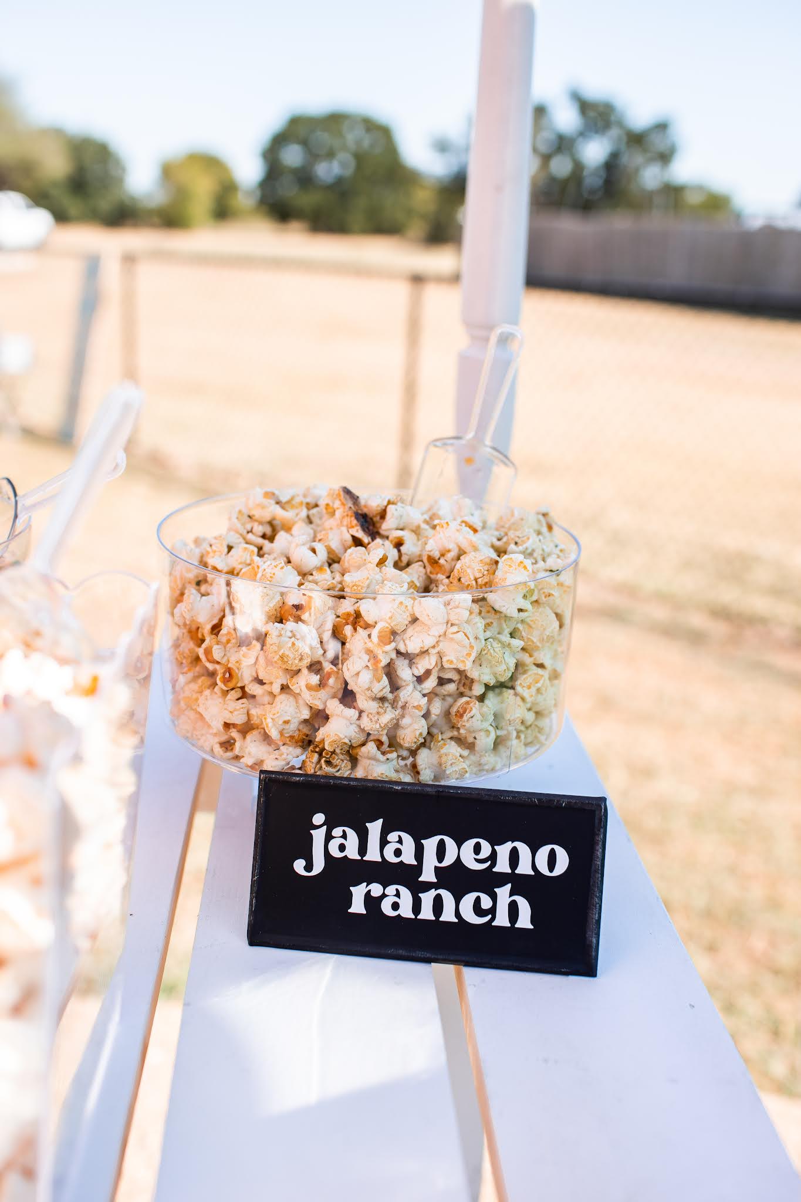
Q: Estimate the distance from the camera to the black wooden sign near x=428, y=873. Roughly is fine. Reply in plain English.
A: The camera is 63 centimetres from the black wooden sign near x=428, y=873.
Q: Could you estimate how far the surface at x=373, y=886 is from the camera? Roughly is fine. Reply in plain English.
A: Roughly 64 centimetres.
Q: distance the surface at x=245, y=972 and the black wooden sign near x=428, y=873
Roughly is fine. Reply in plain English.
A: Approximately 10 centimetres.
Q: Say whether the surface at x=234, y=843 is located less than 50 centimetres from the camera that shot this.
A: Nope.
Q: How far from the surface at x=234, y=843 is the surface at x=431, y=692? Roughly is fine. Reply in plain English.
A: The distance is about 15 centimetres.
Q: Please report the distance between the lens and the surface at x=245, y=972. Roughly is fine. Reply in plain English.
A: It's about 63 centimetres away.
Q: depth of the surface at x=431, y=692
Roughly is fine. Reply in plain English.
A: Roughly 65 centimetres from the viewpoint.
